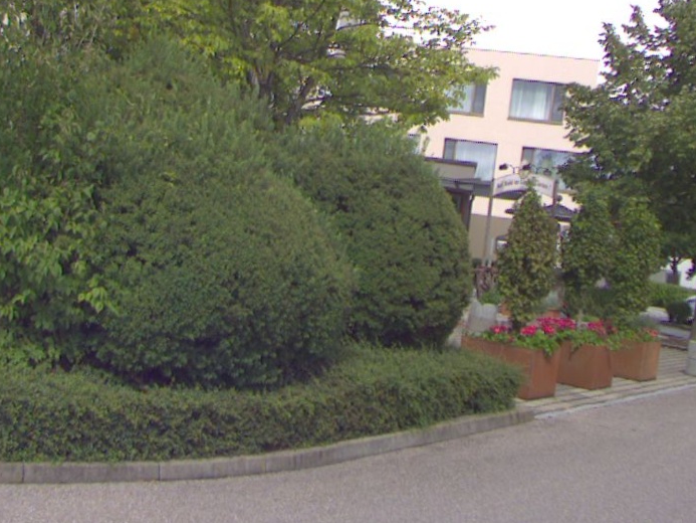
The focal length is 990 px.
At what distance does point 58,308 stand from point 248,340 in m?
1.15

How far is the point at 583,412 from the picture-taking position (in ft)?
33.6

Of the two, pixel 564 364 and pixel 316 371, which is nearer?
pixel 316 371

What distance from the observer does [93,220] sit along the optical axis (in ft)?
17.6

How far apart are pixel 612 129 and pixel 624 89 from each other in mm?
827

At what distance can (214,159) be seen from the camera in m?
5.78

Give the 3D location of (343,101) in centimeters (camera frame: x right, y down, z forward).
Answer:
(-11, -261, 1676)

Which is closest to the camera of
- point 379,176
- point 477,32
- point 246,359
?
point 246,359

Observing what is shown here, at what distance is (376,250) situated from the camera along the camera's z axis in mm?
7787

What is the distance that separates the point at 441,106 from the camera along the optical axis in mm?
14600

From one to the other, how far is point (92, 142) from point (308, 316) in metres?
1.70

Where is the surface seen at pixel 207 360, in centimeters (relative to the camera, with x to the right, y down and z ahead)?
(-82, 55, 568)

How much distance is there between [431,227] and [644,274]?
22.7 feet

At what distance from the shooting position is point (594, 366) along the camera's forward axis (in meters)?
12.2

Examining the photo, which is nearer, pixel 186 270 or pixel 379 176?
pixel 186 270

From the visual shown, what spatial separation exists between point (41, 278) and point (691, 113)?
16.4 meters

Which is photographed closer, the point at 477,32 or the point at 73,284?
the point at 73,284

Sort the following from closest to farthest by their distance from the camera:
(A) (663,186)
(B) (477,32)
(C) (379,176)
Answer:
(C) (379,176), (B) (477,32), (A) (663,186)

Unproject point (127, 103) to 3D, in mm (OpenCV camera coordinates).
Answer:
(-1416, -972, 6179)

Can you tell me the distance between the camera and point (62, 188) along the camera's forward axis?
5.54 m

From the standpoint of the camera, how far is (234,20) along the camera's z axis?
14645mm

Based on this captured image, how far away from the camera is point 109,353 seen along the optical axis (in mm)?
5530

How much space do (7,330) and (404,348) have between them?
3819 mm
